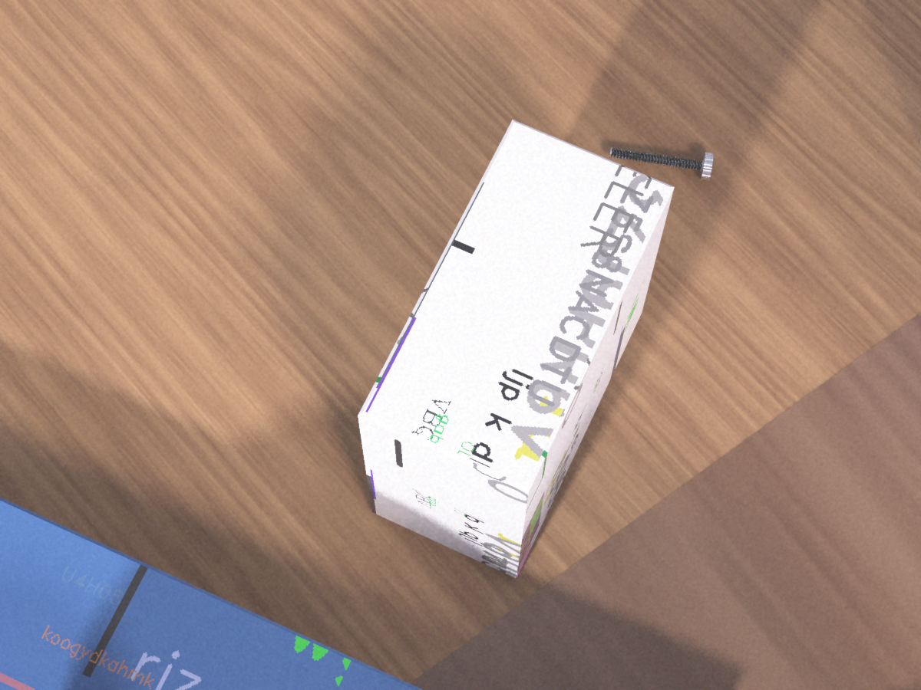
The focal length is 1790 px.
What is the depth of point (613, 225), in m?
0.37
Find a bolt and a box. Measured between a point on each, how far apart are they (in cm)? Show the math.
Bolt: at (668, 161), depth ~ 45.2 cm
Box: at (512, 346), depth ~ 36.2 cm
Gap in the image plane ~ 6.3 cm
Depth gap = 45.2 - 36.2 = 9.0 cm
Distance = sqrt(gap in the image plane**2 + depth gap**2) = sqrt(6.3**2 + 9.0**2) = 11.0 cm
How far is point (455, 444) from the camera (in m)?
0.35
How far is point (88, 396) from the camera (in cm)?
43.3
